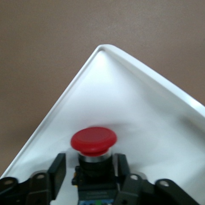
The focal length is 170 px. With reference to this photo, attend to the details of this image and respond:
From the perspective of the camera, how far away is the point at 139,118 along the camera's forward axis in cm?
16.2

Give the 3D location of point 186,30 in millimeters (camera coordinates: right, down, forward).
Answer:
(141, -122, 276)

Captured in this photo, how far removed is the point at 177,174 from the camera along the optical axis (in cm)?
17.4

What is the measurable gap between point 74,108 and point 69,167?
62mm

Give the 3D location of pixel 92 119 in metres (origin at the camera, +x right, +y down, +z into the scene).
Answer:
(-0.010, 0.016, 0.161)

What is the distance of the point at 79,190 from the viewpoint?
14.0 cm

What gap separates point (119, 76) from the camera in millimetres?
154

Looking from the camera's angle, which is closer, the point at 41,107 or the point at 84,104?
the point at 84,104

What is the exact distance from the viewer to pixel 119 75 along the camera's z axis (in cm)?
15.3

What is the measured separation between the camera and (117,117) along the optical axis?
16.1 cm

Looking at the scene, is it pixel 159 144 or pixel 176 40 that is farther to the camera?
pixel 176 40

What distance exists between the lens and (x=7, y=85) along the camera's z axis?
294 millimetres

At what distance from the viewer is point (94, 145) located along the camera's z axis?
0.446 ft

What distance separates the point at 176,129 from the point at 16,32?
28.7 centimetres

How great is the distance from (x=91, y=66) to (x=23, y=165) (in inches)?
4.91

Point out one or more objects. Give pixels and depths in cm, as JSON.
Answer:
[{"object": "drawer floor", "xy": [145, 128], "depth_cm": 16.5}, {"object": "button", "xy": [93, 140], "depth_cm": 14.0}]

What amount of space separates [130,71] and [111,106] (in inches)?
1.47

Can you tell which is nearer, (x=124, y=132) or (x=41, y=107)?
(x=124, y=132)
